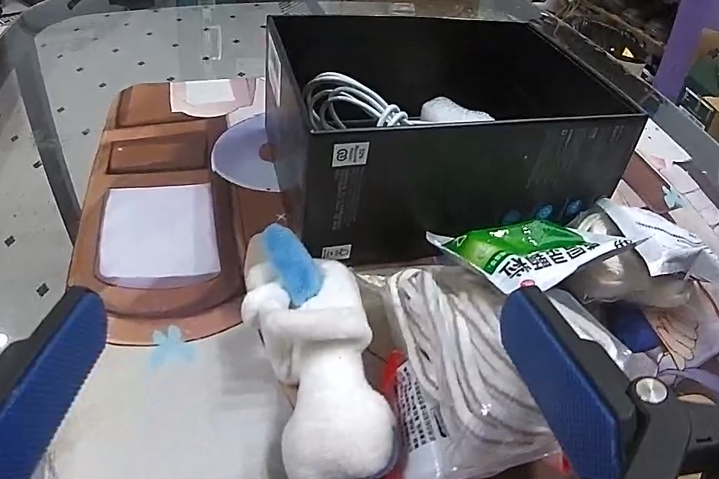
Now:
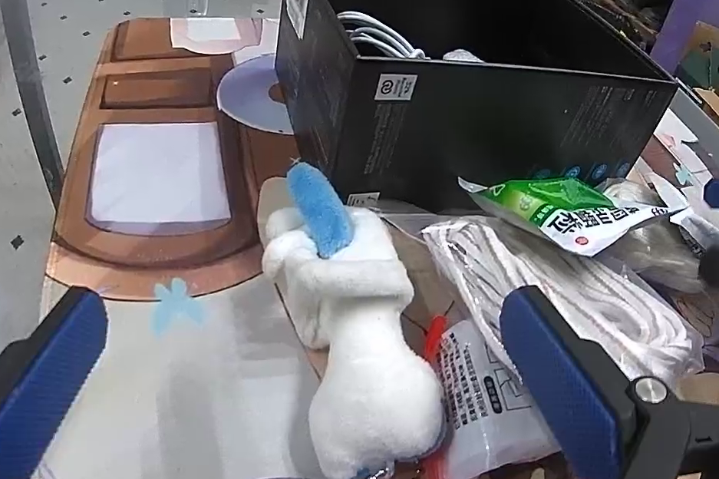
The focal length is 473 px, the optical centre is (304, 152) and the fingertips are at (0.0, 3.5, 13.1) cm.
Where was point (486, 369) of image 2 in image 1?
[437, 400]
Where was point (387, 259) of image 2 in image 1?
[349, 306]
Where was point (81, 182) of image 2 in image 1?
[90, 241]
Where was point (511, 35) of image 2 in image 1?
[490, 79]
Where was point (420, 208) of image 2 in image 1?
[389, 258]
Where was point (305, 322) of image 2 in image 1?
[279, 362]
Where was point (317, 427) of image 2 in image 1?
[286, 450]
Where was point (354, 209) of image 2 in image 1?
[324, 261]
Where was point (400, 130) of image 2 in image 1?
[360, 190]
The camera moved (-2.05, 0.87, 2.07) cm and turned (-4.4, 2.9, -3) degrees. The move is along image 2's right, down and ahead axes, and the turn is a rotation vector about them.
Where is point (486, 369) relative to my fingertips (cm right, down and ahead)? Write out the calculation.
Same point in image 1: (437, 400)
Lens distortion: too large to triangulate
Estimated depth ≈ 11.6 cm
Right of the camera ≈ 5.1 cm
Down from the camera ≈ 6.1 cm
Offset = (right, down, depth) - fingertips = (5.1, 6.1, 11.6) - (0.0, 3.5, 13.1) = (5.1, 2.6, -1.5) cm
Is that point where the fingertips would close? no
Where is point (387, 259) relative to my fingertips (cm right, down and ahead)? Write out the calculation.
Same point in image 1: (349, 306)
Lens distortion: small
Without the rotation = (349, 306) rotated by (4.4, -2.9, 3) degrees = (317, 268)
Disparity in x = 317 - 387 = -70 px
Pixels from centre = 317 - 304 = 13 px
Depth = (focal length * move right - pixels from centre * move ahead) / disparity = (473 * (-2.05) - 13 * 2.07) / (-70) = (-969.65 - 26.91) / (-70) = -996.56 / (-70) = 14.2 cm
Right of the camera = (x - centre x) * depth / focal length = (387 - 304) * 14.2 / 473 = 2.5 cm
Down from the camera = (y - centre y) * depth / focal length = (259 - 152) * 14.2 / 473 = 3.2 cm
Offset = (right, down, depth) - fingertips = (2.5, 3.2, 14.2) - (0.0, 3.5, 13.1) = (2.5, -0.3, 1.1) cm
Is that point where the fingertips would close? maybe
